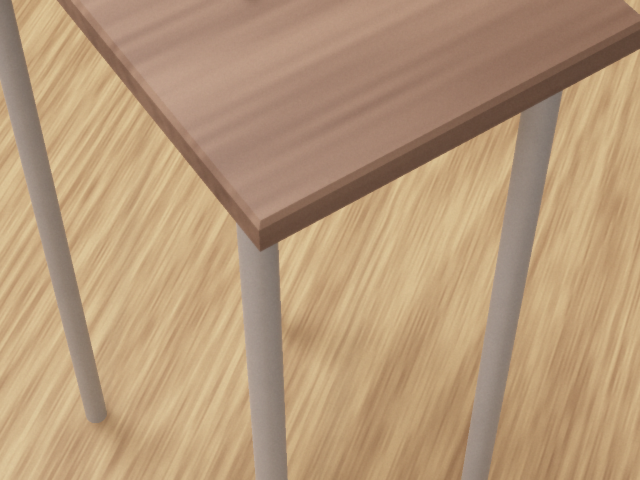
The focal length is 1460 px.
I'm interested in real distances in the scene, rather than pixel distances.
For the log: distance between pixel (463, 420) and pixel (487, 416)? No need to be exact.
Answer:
Approx. 135mm.
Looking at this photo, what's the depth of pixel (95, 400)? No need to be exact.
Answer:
Approx. 521mm.
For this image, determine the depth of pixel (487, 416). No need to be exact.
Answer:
Approx. 400mm.
